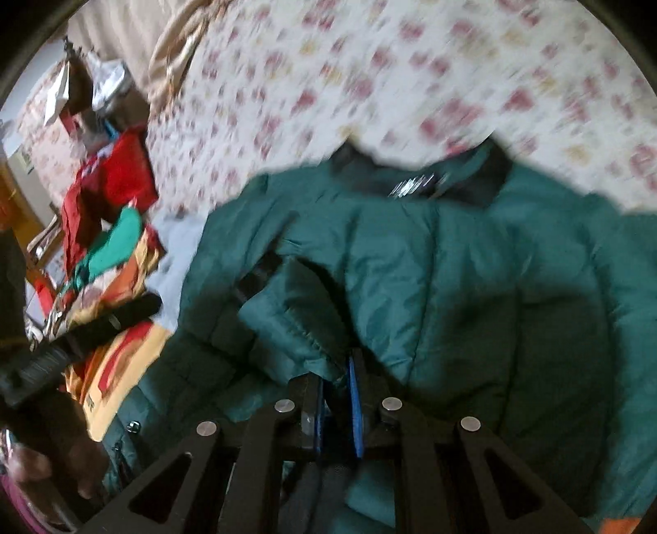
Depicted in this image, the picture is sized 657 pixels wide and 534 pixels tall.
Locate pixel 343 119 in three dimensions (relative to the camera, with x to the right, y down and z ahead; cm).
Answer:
(1.4, -19.9, 24.5)

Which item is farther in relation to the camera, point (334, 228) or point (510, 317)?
point (334, 228)

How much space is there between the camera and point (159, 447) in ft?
0.487

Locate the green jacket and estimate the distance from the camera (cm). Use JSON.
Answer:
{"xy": [472, 267], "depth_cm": 13.0}

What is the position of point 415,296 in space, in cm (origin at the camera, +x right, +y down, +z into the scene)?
(3.9, 0.3, 11.2)

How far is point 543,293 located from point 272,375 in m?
0.193

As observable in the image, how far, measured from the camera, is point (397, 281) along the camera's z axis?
11.9 centimetres

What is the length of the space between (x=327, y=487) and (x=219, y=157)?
1.643 feet

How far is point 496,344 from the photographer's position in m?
0.102

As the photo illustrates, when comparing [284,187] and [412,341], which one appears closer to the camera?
[412,341]

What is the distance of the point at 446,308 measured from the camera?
4.39 inches

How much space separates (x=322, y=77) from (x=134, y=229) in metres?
0.538

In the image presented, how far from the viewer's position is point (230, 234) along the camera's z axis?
23.8cm

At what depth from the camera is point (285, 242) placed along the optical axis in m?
0.172

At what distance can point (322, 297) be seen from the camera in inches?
4.84

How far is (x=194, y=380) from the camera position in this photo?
0.187 m

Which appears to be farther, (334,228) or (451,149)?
(451,149)

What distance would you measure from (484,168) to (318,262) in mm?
152
